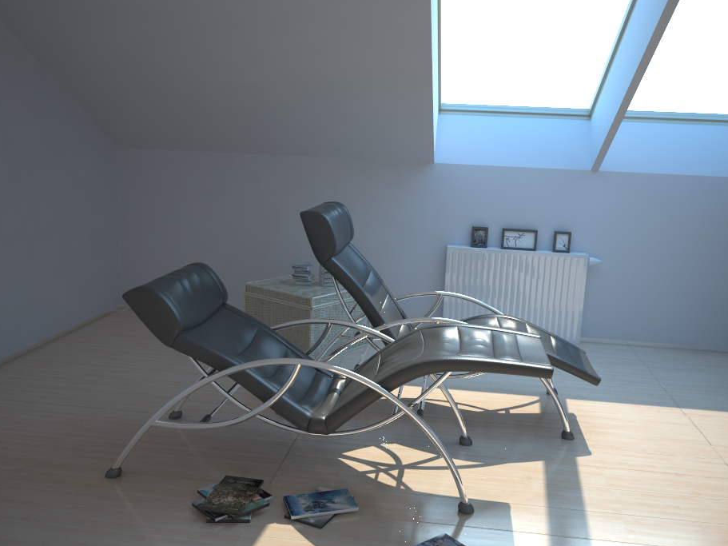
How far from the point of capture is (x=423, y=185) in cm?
619

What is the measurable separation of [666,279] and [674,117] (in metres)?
1.39

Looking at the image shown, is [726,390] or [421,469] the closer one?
[421,469]

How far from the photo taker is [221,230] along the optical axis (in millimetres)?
6520

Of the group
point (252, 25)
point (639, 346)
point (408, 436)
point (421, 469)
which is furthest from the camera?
point (639, 346)

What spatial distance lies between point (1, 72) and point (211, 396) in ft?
8.60

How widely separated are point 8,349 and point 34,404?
0.96m

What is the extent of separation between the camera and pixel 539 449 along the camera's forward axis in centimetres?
397

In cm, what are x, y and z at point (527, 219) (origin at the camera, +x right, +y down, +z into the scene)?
(141, -46, 612)

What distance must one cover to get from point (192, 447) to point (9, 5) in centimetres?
310

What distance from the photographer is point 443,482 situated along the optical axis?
3541mm

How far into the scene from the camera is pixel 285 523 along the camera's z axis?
10.2ft

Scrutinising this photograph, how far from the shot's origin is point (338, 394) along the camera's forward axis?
148 inches

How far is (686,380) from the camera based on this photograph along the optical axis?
529 centimetres

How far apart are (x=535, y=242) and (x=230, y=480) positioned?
3.68m

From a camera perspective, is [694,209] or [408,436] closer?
[408,436]

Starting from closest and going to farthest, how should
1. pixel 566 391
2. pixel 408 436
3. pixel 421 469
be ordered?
pixel 421 469 < pixel 408 436 < pixel 566 391

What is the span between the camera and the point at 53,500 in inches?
128

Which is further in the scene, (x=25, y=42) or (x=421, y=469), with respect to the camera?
(x=25, y=42)

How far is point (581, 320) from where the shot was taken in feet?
20.0

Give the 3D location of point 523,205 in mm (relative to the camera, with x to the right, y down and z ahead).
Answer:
(1382, -580, 6104)

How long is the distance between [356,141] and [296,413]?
10.3 feet

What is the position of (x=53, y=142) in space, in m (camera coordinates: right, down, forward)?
(-2.39, -1.00, 5.52)
